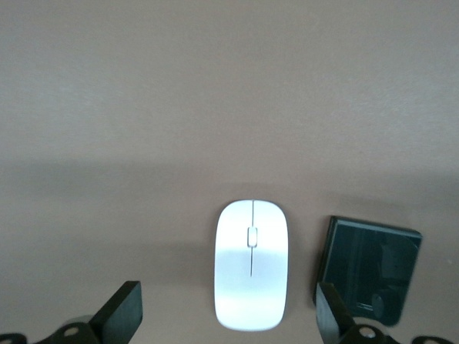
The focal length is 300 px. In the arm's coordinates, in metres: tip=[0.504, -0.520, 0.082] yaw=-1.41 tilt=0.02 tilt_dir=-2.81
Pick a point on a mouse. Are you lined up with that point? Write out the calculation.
Mouse: pixel (251, 242)
Where the gripper would land: (234, 261)
Error right in the picture ≈ 0.012 m
Error up in the picture ≈ 0.014 m
Picture right, in the arm's axes = (cos(yaw), sin(yaw)) = (cos(-1.41), sin(-1.41)) = (0.160, -0.987)
Picture up, in the arm's axes = (-sin(yaw), cos(yaw)) = (0.987, 0.160)
Move = error right × picture right + error up × picture up = 0.012 × (0.160, -0.987) + 0.014 × (0.987, 0.160) = (0.016, -0.010) m
Goal = tip + move = (0.504, -0.520) + (0.016, -0.010) = (0.520, -0.530) m
Distance to move = √(0.016² + (-0.010)²) = 0.019 m
Lined up (within 0.02 m)? 0.019 < 0.02, so yes
